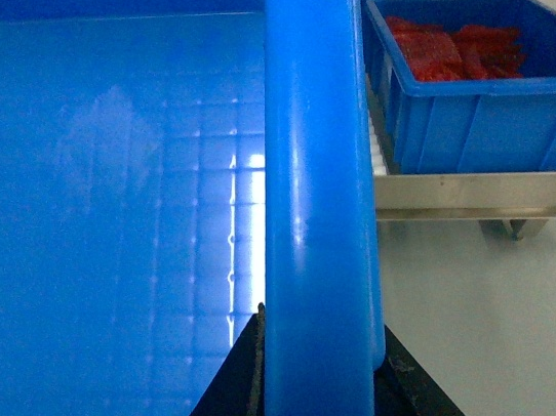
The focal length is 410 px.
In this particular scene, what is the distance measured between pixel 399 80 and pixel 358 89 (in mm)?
634

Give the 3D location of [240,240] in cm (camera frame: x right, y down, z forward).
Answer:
(-2.1, 1.8, 22.7)

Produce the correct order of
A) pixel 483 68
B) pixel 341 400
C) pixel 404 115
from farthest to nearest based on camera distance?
pixel 483 68 > pixel 404 115 > pixel 341 400

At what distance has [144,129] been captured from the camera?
0.827 ft

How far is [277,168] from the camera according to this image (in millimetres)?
72

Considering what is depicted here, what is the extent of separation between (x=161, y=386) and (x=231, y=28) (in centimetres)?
21.5

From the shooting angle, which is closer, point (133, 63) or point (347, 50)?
point (347, 50)

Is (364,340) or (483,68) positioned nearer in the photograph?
(364,340)

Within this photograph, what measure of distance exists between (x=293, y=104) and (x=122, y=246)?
183 millimetres

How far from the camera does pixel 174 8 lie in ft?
0.881

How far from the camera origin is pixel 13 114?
26.0 cm

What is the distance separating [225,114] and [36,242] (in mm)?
133

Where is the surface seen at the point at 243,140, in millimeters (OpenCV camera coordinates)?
(-20, -39, 239)

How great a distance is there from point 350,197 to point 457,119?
0.666 metres

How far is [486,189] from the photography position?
72.7cm

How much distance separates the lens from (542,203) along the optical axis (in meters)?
0.743

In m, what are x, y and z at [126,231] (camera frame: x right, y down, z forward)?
(-0.086, 0.013, 0.232)

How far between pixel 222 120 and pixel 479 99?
0.529m

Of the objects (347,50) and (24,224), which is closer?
(347,50)

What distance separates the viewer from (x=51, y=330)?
8.61 inches

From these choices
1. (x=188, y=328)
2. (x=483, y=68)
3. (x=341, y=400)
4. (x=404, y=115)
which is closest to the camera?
(x=341, y=400)

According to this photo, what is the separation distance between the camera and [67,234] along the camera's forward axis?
0.764ft

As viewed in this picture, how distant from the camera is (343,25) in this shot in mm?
79
